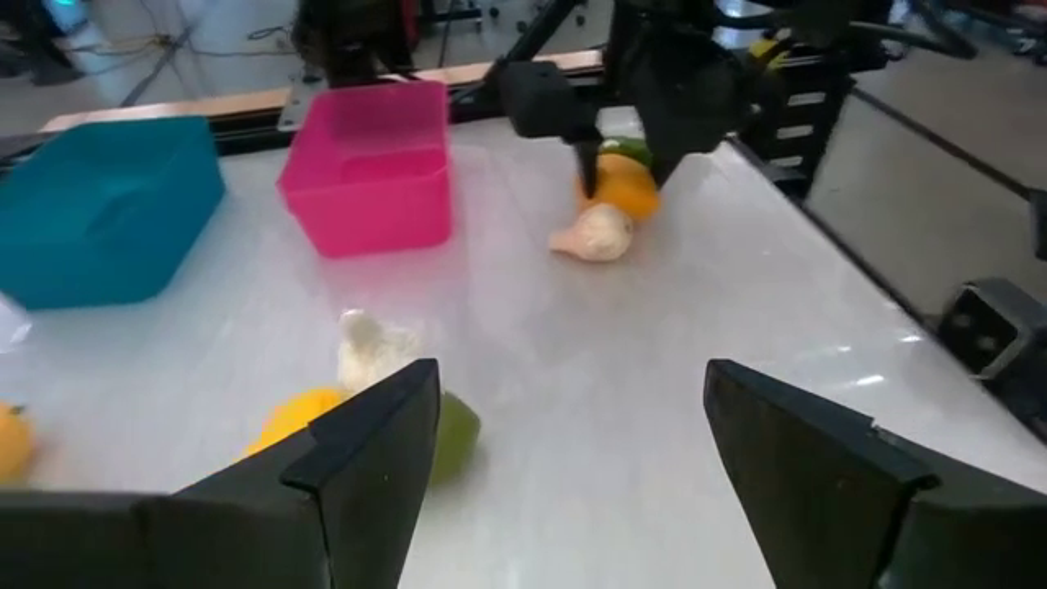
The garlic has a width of 4.9 cm.
